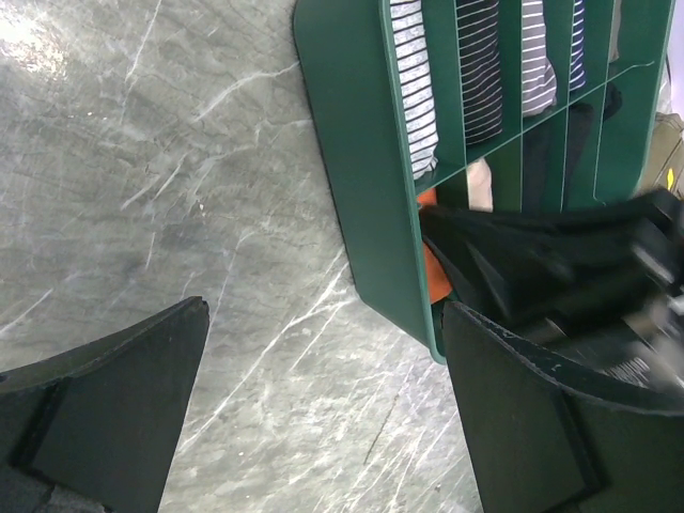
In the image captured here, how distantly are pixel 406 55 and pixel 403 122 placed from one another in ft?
0.148

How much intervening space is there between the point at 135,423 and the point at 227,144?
0.530 feet

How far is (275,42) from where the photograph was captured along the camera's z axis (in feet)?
0.731

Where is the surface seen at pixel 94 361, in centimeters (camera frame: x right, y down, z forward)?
(-5.2, 2.2, 8.7)

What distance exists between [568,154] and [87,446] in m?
0.378

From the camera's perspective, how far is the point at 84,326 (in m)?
0.207

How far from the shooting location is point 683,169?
598 millimetres

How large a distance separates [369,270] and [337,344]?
0.079 metres

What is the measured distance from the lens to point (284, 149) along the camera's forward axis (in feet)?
0.808

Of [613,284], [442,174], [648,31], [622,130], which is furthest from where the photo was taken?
[622,130]

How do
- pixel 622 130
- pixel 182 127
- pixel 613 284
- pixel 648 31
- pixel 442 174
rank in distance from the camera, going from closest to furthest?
1. pixel 613 284
2. pixel 182 127
3. pixel 442 174
4. pixel 648 31
5. pixel 622 130

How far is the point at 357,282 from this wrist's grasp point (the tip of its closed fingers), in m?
0.156

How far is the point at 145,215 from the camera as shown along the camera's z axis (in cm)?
20.9

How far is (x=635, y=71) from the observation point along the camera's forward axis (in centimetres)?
35.4

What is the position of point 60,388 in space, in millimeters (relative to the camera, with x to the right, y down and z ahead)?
(-49, 23, 72)

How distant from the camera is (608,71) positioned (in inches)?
13.28

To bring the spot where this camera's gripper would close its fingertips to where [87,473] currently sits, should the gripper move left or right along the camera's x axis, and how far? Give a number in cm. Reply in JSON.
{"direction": "left", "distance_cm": 4.3}

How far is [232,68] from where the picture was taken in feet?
0.701

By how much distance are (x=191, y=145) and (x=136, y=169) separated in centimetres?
3.0

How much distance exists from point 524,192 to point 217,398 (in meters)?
0.263

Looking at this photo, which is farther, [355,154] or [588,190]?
[588,190]

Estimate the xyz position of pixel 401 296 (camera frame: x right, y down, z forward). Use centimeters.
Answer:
(3.7, 2.3, 25.5)

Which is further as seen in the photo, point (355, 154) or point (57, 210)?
point (355, 154)

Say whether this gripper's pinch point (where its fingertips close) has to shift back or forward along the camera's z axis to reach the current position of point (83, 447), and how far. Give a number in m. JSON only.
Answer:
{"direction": "back", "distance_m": 0.070}

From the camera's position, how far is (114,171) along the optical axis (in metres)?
0.195

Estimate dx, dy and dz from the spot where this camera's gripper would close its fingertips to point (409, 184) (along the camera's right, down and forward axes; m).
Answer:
(0.039, -0.053, 0.050)

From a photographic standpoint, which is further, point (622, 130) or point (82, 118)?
point (622, 130)
